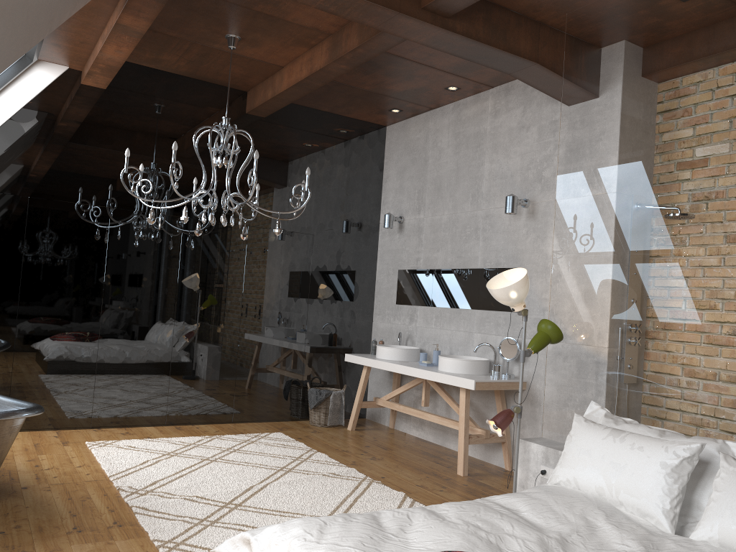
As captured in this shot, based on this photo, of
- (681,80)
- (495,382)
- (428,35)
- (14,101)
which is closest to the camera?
(681,80)

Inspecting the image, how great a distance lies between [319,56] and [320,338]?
3.04 meters

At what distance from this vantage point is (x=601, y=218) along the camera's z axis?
156 inches

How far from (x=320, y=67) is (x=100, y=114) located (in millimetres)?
2158

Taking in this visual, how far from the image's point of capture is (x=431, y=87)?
19.6ft

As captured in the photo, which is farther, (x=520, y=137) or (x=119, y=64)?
(x=520, y=137)

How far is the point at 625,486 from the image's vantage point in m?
2.96

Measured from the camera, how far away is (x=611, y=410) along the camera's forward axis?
149 inches

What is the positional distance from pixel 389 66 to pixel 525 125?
129 centimetres

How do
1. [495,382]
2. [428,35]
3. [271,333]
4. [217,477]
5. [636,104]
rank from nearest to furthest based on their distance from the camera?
[636,104]
[428,35]
[217,477]
[495,382]
[271,333]

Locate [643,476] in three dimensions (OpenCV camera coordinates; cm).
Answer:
(126, 92, 292)

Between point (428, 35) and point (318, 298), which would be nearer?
point (428, 35)

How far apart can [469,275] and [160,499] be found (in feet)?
10.8

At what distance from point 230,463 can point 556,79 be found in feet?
12.3

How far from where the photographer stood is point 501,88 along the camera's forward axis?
578 centimetres

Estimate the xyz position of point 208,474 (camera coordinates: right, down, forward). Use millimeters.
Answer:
(-1135, 1405, 4524)

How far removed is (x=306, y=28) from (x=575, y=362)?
10.3 ft

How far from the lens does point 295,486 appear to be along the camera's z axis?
4.37 meters

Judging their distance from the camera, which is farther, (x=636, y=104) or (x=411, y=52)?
(x=411, y=52)

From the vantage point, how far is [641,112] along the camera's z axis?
3.79 m

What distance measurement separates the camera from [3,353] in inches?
211

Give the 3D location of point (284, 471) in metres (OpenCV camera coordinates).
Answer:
(-0.62, 1.45, 4.73)

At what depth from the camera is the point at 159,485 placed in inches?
164
